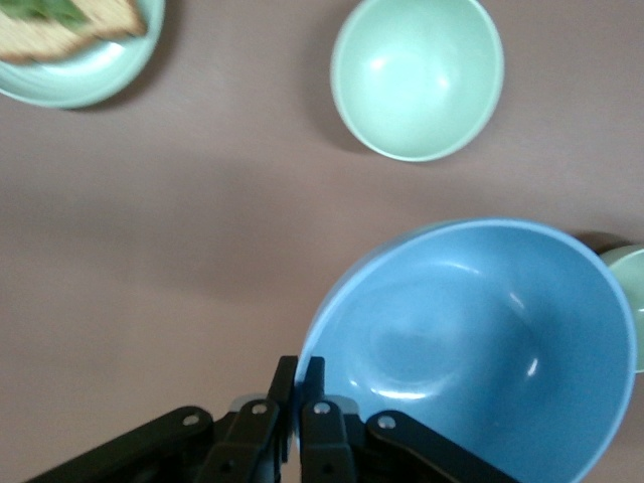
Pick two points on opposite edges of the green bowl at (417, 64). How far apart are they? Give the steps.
Actual size ≈ 13.7 cm
Edge pixels: (331, 81), (502, 81)
Apparent size = 502 − 331 = 171 px
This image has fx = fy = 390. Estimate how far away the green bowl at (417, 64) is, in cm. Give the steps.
Depth = focal length × actual size ÷ apparent size = 390 × 13.7 ÷ 171 = 31.2 cm
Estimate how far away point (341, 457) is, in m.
0.090
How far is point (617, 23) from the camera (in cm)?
35.2
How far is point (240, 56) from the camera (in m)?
0.350
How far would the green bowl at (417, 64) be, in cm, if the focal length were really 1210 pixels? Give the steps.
Depth = focal length × actual size ÷ apparent size = 1210 × 13.7 ÷ 171 = 96.9 cm
